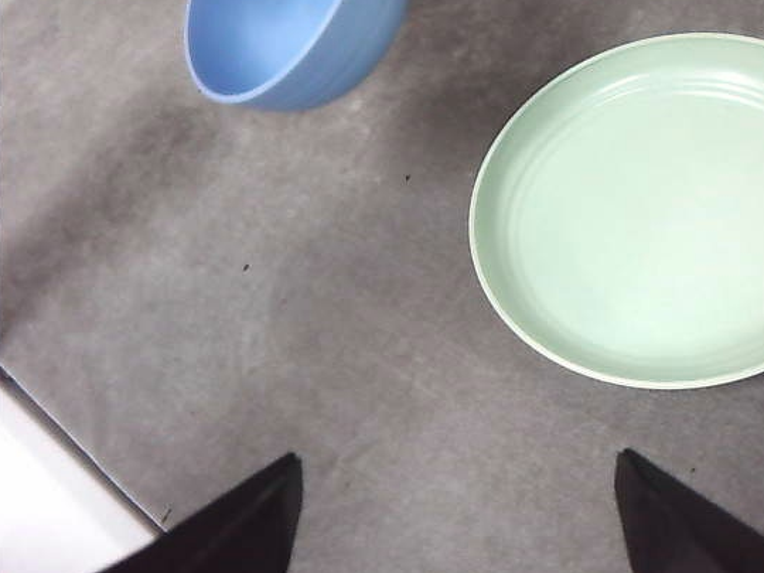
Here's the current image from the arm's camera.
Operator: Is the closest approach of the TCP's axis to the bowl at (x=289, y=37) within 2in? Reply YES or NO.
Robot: NO
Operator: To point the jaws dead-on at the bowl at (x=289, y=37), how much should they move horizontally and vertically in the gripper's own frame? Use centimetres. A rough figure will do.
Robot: 9cm to the left, 9cm up
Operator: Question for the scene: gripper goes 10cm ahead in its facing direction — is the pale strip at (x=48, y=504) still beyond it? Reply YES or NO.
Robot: YES
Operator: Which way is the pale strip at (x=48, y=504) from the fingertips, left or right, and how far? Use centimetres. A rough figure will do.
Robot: 26cm to the left
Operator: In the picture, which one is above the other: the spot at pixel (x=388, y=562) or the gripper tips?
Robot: the gripper tips
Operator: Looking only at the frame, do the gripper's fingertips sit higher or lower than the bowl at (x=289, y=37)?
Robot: lower
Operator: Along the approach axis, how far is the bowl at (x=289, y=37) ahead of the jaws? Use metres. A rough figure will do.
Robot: approximately 0.29m
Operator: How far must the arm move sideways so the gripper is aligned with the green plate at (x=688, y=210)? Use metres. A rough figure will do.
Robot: 0.12m to the right
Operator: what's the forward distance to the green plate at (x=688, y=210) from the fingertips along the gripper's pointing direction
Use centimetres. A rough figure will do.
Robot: approximately 23cm
